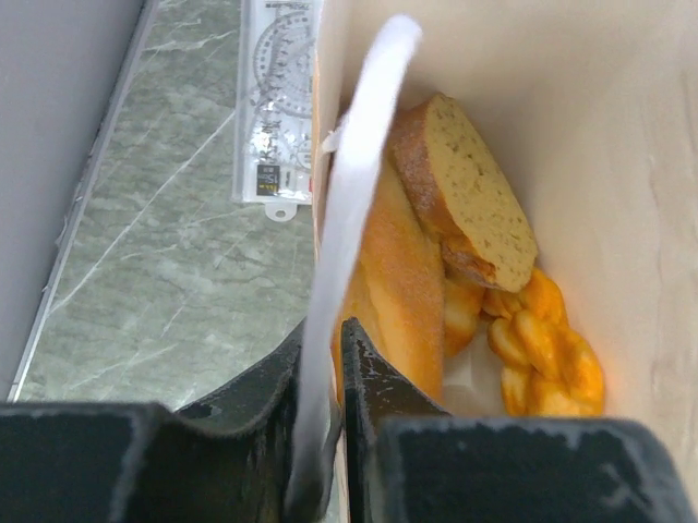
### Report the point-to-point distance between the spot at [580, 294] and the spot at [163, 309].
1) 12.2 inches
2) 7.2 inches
1

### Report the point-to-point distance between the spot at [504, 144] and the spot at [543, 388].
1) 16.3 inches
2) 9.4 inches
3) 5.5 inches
3

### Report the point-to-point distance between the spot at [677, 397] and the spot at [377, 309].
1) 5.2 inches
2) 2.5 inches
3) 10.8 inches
1

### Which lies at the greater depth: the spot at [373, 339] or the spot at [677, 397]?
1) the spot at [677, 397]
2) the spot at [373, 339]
2

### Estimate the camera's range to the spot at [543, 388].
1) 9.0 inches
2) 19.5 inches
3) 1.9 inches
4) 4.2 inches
1

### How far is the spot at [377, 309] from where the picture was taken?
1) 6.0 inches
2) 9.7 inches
2

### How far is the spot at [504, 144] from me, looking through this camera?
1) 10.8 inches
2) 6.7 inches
1

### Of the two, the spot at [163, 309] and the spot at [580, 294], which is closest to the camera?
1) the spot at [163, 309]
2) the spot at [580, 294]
2

